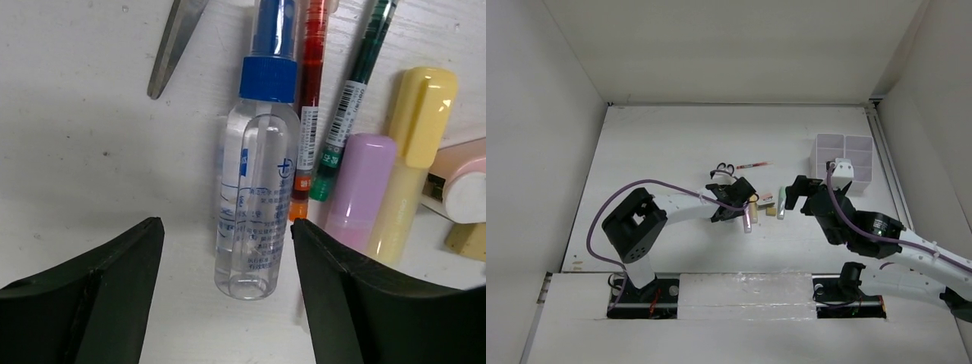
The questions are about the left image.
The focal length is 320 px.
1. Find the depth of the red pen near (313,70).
141 mm
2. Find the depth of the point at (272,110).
130 mm
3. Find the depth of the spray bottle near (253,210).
140 mm
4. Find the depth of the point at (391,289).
67 mm
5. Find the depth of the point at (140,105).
144 mm
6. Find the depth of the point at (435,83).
141 mm
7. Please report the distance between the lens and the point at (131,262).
105 mm
